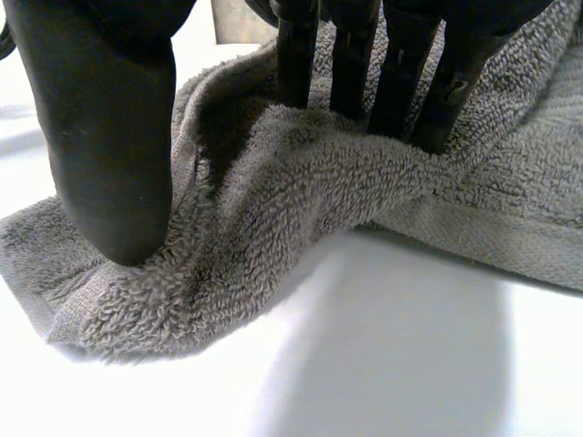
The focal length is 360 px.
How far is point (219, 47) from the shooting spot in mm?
859

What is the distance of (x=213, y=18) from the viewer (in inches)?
34.85

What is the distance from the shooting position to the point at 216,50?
83.9 cm

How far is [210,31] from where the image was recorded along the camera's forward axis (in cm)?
88.5

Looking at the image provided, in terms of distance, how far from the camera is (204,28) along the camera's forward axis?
34.17 inches

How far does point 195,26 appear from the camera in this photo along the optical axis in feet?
2.77

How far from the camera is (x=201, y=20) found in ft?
2.80

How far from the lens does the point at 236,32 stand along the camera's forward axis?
0.88 metres
